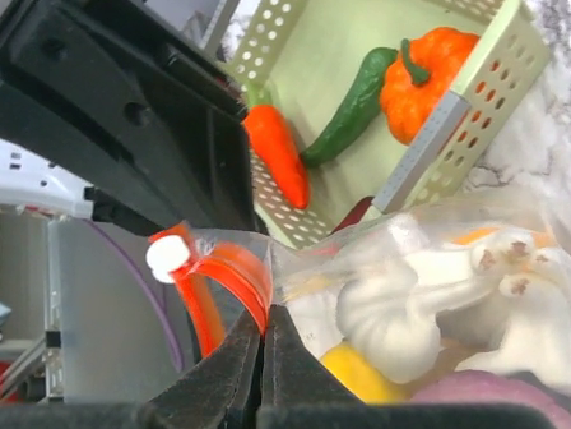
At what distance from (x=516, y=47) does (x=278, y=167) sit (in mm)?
206

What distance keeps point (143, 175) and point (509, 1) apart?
213 mm

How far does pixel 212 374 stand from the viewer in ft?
0.289

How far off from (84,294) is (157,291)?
235 millimetres

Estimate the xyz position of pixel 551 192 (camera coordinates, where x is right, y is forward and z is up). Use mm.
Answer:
(167, 313, 14)

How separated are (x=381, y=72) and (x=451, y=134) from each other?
0.112 metres

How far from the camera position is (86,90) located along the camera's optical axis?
17.5 centimetres

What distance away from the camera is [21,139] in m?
0.181

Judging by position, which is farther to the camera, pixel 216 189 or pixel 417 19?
pixel 417 19

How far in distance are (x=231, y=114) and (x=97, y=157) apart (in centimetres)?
6.6

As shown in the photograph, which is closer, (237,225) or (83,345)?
(237,225)

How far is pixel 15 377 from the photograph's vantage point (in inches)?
39.26

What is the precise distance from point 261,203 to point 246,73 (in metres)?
0.187

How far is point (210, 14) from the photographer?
0.709 meters

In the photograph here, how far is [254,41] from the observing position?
0.512 metres

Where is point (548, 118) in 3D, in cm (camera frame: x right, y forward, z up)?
(17.0, 32.4, 6.2)

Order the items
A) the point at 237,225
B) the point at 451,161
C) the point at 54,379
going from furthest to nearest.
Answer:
the point at 54,379 > the point at 451,161 > the point at 237,225

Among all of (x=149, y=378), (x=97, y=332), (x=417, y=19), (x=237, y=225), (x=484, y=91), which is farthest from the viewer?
(x=97, y=332)

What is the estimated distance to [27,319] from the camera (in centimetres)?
207.1

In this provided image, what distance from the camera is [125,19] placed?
19.4 centimetres

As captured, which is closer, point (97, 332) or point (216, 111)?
point (216, 111)

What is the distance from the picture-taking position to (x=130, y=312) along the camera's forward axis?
67.7cm

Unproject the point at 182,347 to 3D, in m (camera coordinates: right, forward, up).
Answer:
(-0.119, 0.571, -0.154)
